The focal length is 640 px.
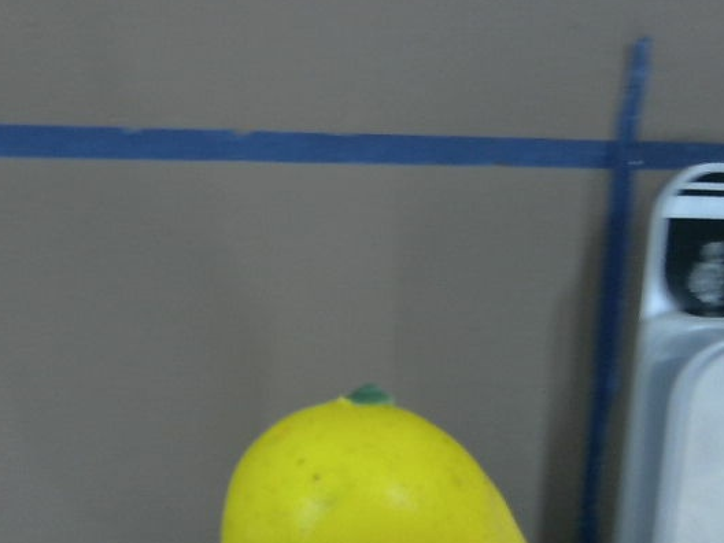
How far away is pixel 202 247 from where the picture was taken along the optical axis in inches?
8.71

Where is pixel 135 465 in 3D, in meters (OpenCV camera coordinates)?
(-0.083, 0.071, 0.230)

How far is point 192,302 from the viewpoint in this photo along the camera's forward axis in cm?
22.4

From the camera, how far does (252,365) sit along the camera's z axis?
231 millimetres

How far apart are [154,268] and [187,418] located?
0.06m

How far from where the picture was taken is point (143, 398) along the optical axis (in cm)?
22.7

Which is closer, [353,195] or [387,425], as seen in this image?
[387,425]

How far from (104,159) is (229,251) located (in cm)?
5.2

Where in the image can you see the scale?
(715,409)

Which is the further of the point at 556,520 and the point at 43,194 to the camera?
the point at 556,520

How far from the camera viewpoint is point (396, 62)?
220 mm

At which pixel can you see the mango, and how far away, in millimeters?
(372, 502), 118 millimeters

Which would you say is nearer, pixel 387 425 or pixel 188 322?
pixel 387 425

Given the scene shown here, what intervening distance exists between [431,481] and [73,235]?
0.503 ft

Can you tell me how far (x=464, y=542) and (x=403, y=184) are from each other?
136mm

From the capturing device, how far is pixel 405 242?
0.763 ft

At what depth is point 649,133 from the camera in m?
0.24

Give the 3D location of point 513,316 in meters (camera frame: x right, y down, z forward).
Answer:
(0.058, 0.017, 0.246)

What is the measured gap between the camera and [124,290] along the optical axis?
0.22 m
